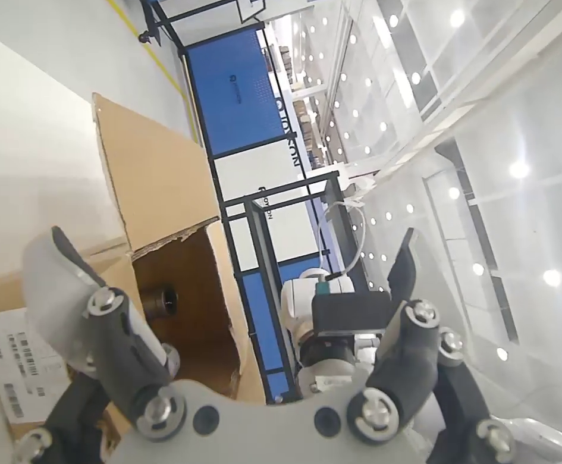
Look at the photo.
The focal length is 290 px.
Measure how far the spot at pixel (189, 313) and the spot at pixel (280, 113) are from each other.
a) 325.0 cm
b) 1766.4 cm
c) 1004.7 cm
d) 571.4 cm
a
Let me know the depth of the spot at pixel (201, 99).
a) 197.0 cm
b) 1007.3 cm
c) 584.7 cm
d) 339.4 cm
d
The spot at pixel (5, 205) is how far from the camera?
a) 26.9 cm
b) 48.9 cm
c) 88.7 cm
a
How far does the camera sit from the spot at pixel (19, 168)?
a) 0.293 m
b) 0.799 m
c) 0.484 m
a
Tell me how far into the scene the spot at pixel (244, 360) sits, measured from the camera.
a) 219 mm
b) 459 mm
b
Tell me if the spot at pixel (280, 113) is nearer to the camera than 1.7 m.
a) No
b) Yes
a
